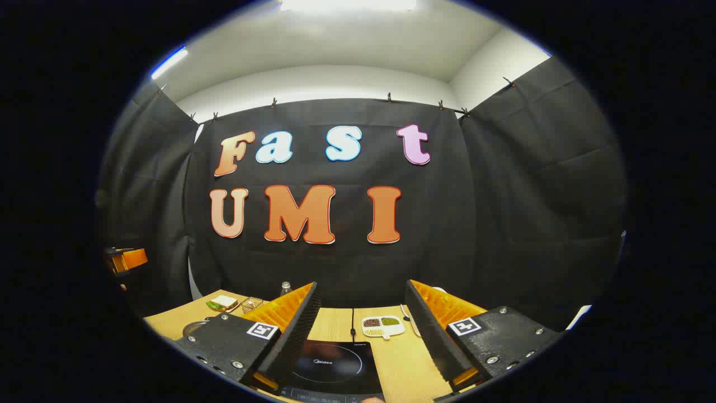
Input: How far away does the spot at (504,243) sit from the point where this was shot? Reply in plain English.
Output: From where the picture was taken, the spot at (504,243) is about 27.4 in away.
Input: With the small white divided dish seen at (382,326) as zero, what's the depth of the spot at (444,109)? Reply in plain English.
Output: The depth gap between the small white divided dish seen at (382,326) and the farther spot at (444,109) is 19.1 in.
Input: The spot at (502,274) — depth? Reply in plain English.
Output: Looking through the camera, the spot at (502,274) is about 25.7 in away.
